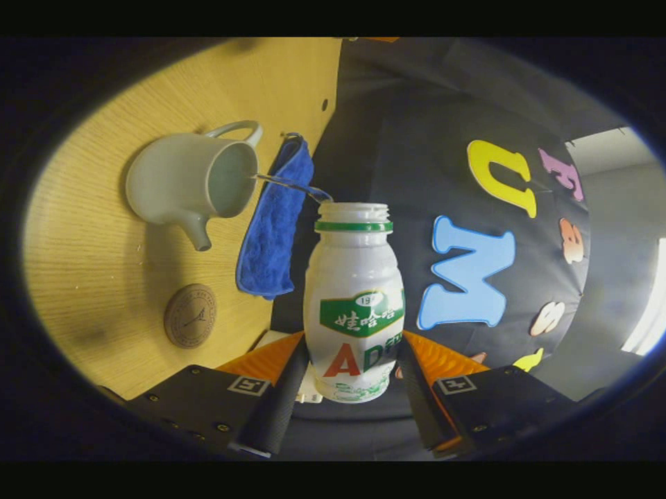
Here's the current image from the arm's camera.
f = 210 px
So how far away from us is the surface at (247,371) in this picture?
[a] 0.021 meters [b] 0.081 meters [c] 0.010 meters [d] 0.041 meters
[b] 0.081 meters
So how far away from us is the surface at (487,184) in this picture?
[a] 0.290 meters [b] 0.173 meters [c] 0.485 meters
[c] 0.485 meters
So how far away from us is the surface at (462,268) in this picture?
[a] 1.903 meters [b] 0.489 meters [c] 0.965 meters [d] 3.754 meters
[b] 0.489 meters
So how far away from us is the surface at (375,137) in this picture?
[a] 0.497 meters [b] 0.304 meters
[a] 0.497 meters
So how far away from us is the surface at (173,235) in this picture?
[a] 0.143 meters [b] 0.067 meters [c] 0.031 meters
[a] 0.143 meters
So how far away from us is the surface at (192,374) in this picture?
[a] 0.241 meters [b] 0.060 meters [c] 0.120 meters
[b] 0.060 meters
